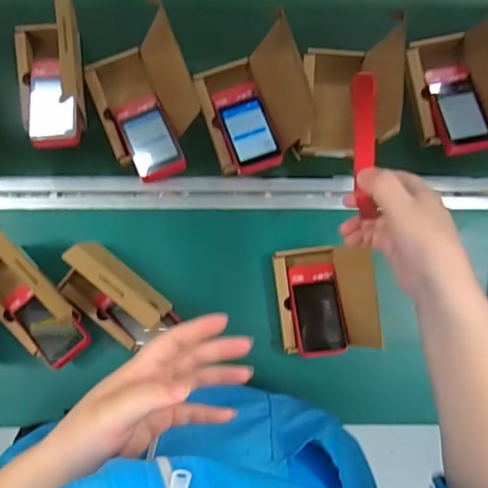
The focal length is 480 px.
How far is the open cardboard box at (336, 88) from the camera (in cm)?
62.6
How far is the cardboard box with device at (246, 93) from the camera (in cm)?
63.1
